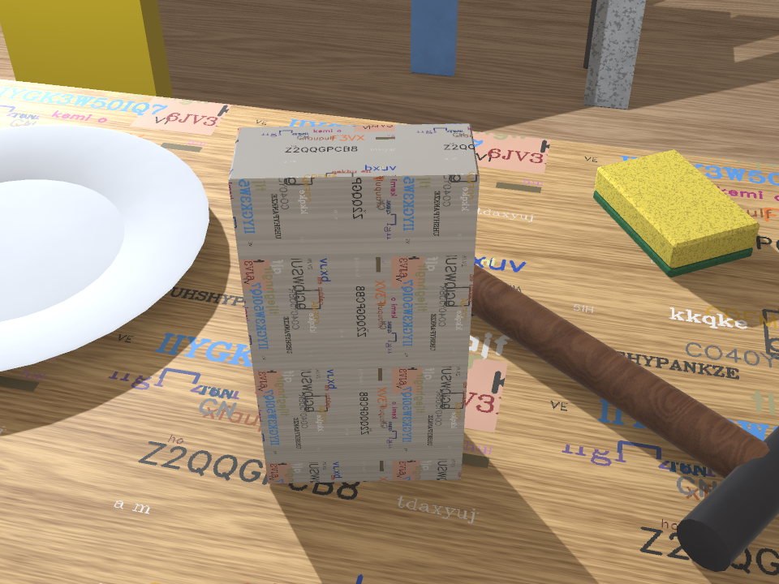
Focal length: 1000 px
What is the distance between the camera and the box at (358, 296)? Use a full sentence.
From where the picture was taken, the box at (358, 296) is about 40.1 cm away.

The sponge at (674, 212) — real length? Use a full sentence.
Measured end to end, the sponge at (674, 212) is approximately 9.7 cm.

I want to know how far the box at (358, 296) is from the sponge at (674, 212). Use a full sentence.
The distance from the box at (358, 296) to the sponge at (674, 212) is 27.7 cm.

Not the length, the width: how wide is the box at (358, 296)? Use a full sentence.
The width of the box at (358, 296) is 9.2 cm.

